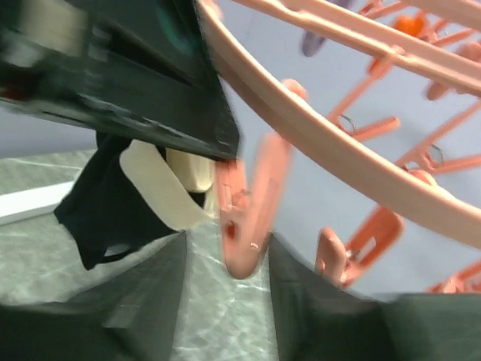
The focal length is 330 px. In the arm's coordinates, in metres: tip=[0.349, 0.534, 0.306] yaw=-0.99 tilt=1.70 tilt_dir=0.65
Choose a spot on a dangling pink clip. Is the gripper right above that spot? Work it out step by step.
Dangling pink clip: pixel (246, 212)
Going straight down, the gripper lands at: (225, 239)
Gap right in the image ≈ -0.002 m
Gap up in the image ≈ -0.006 m (measured in the arm's xy plane; from this camera angle, the point appears above the landing spot)
Image right, in the arm's axes = (cos(yaw), sin(yaw)) = (cos(-0.99), sin(-0.99)) = (0.549, -0.836)
Image up, in the arm's axes = (-sin(yaw), cos(yaw)) = (0.836, 0.549)
Move = gap right × image right + gap up × image up = -0.002 × (0.549, -0.836) + (-0.006) × (0.836, 0.549) = (-0.006, -0.002) m
New position = tip + move = (0.349, 0.534) + (-0.006, -0.002) = (0.343, 0.532) m
Distance to move = √((-0.006)² + (-0.002)²) = 0.006 m
Lined up (within 0.02 m)? 0.006 < 0.02, so yes
